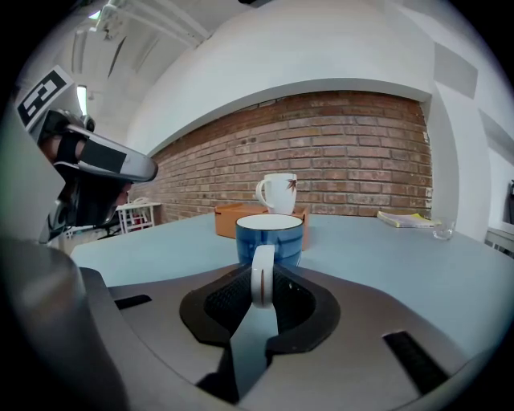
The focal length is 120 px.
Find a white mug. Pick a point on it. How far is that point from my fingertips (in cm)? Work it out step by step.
Where the fingertips would meet: at (253, 261), depth: about 10.7 cm
White mug: at (280, 193), depth: about 25.2 cm
Forward = object depth - fingertip depth = 25.2 - 10.7 = 14.5 cm
Right of the fingertips: about 4.9 cm
Down from the fingertips: about -7.6 cm
Total distance = sqrt(forward^2 + right^2 + down^2) = sqrt(14.5^2 + 4.9^2 + (-7.6)^2) = 17.1 cm
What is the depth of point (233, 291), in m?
0.07
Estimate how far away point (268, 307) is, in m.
0.09
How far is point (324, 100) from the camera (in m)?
0.49
